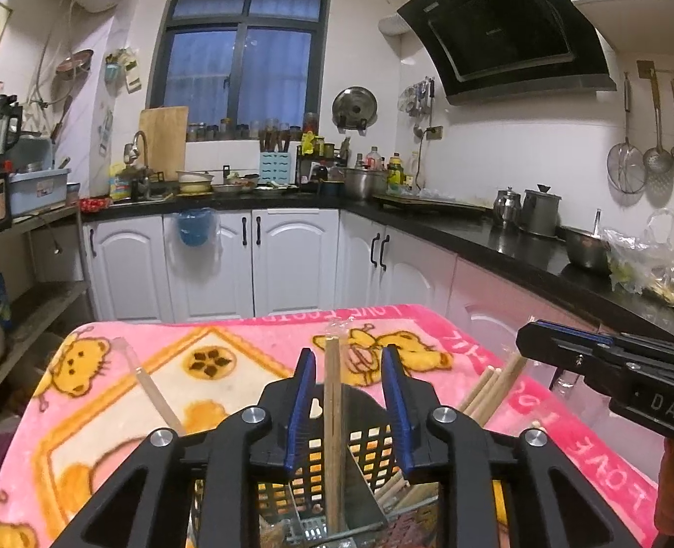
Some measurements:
the spot at column 436, row 128 z distance from camera: 155.7 centimeters
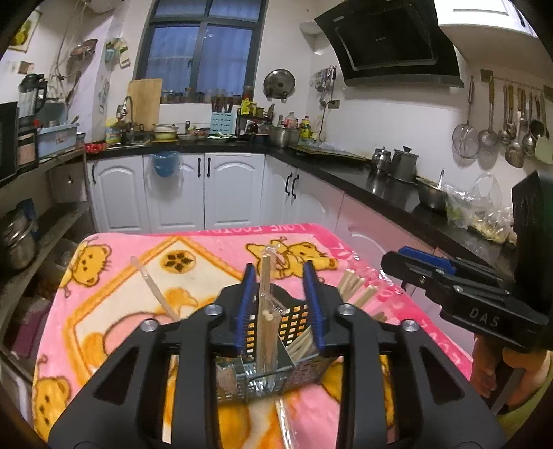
the spot at column 211, row 332 z distance from camera: 7.1 centimeters
